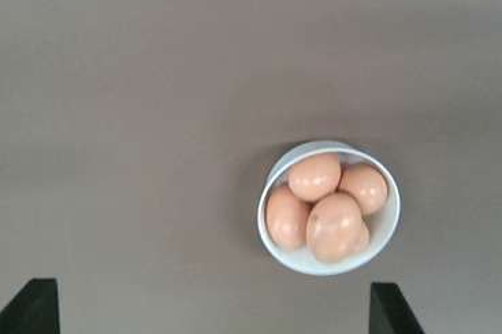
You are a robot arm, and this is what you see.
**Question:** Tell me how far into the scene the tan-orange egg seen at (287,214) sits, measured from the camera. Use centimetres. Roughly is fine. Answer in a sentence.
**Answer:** The z-distance from the camera to the tan-orange egg seen at (287,214) is 43 centimetres.

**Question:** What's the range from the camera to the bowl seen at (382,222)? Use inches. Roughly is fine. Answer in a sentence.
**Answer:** In this image, the depth of the bowl seen at (382,222) is roughly 18 inches.

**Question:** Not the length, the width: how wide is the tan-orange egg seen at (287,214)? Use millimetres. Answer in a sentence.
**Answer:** Measured across, the tan-orange egg seen at (287,214) comes to 35 millimetres.

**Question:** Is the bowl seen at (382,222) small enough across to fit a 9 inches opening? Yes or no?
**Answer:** Yes

